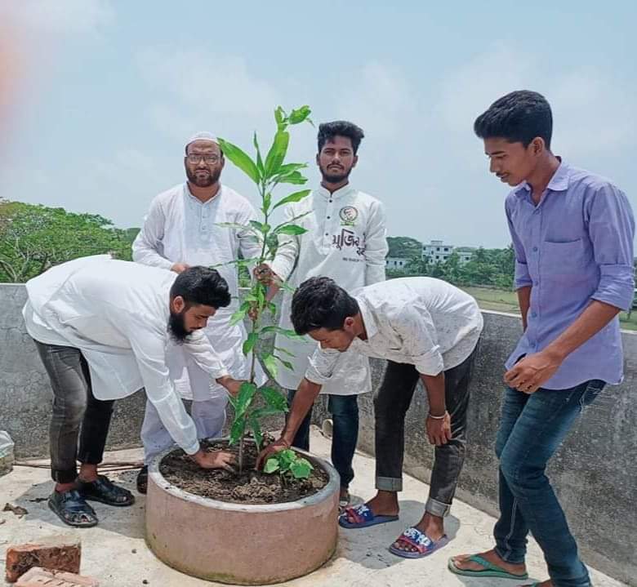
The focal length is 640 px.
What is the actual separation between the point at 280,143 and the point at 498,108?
780mm

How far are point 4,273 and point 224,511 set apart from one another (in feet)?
40.9

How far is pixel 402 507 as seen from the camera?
282cm

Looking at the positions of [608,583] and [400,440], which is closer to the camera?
[608,583]

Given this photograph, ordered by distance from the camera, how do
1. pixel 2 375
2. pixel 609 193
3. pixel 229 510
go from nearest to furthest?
pixel 609 193
pixel 229 510
pixel 2 375

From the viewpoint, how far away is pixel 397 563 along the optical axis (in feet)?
7.61

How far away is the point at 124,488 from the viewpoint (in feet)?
9.30

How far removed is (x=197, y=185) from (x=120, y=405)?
1235 millimetres

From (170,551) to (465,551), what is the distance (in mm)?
1103

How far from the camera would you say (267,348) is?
356 centimetres

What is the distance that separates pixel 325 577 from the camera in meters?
2.19

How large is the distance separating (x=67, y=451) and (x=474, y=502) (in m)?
1.73

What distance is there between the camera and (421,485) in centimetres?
305

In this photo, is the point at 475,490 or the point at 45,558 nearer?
the point at 45,558

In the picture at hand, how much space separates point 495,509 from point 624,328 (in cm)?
95

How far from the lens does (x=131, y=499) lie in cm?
269

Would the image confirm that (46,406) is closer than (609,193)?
No

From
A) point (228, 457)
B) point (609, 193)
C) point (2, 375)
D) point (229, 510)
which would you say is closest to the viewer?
point (609, 193)

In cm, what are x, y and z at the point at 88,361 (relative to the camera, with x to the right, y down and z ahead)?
(-89, 26, 247)

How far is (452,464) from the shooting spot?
2.45 m

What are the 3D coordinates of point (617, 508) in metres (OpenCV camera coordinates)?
(1.04, 0.75, 2.23)

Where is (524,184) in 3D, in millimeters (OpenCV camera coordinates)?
(648, -341, 2006)

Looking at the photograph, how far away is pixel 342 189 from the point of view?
2807 mm
